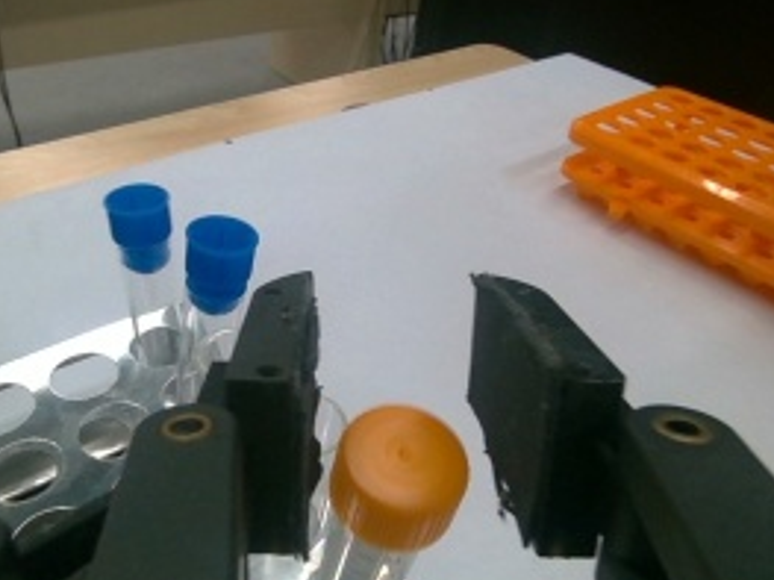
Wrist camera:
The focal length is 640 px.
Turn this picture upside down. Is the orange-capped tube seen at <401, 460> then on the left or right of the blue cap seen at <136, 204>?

left

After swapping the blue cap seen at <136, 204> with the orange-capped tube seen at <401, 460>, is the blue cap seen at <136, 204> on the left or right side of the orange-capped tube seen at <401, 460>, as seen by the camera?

right

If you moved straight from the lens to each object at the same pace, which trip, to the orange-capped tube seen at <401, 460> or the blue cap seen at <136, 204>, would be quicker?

the orange-capped tube

